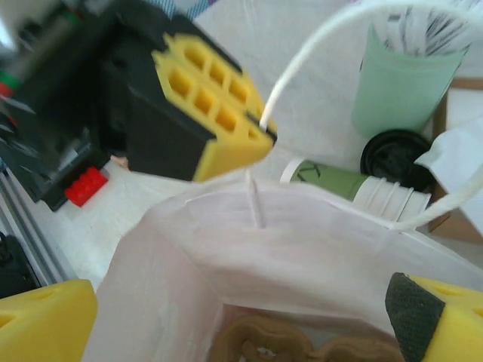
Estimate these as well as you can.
- To centre the brown cardboard seen at 451,225 in the frame, would a right or left pan of the camera help?
- Right
- Which way does the pale green cup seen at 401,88 travel if it's shoved outward, away from the photo's middle, left or right?
- Right
- If someone said the camera shows the pale green cup on the gripper's right, would you disagree or agree?
- Agree
